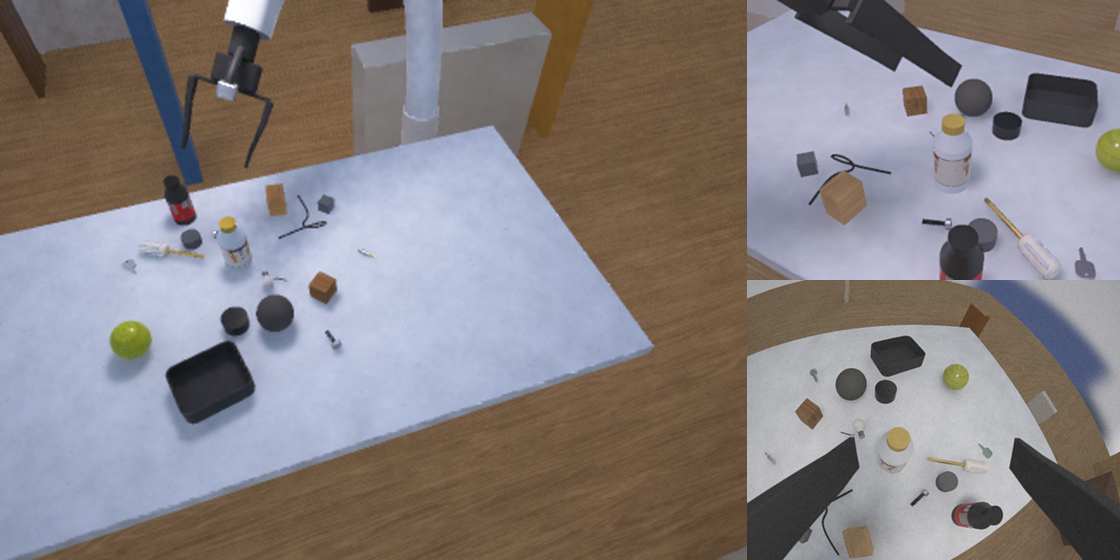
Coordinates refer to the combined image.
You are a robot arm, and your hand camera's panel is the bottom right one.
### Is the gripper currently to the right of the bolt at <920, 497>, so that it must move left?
Yes.

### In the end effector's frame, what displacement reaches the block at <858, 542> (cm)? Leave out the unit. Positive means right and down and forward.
[-10.7, 16.6, 3.7]

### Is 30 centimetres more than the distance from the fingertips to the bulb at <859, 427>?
Yes.

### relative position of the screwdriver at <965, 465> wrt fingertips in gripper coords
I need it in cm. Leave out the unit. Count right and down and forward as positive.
[6.1, 12.1, 19.6]

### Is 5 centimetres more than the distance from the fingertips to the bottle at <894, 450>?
No.

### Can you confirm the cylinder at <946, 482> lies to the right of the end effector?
Yes.

